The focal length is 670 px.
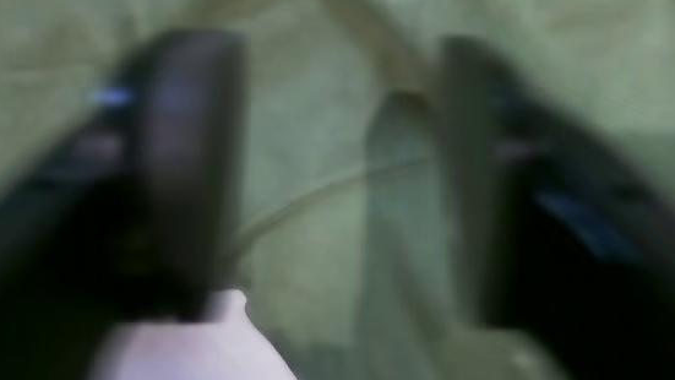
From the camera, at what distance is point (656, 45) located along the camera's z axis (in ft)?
0.548

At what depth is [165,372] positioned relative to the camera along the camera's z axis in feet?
0.860

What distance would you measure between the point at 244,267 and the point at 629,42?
0.417 ft

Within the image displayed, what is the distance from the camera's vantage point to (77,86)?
23.3cm

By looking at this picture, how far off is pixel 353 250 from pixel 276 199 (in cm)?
2.9

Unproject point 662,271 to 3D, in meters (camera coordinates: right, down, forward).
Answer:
(0.032, 0.008, 0.067)

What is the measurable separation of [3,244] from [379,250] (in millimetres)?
137

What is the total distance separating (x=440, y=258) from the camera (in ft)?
0.639

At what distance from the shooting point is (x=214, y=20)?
207mm

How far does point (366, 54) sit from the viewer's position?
0.195 m

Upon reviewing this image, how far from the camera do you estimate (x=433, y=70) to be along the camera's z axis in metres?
0.179

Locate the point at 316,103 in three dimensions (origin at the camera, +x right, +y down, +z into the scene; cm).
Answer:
(-0.6, -2.6, 20.2)

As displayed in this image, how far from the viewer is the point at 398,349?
0.205 m

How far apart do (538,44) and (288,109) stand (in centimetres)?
7.6

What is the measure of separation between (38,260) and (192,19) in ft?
0.495

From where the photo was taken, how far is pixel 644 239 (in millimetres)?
71

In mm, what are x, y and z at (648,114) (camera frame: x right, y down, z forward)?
(79, -20, 171)
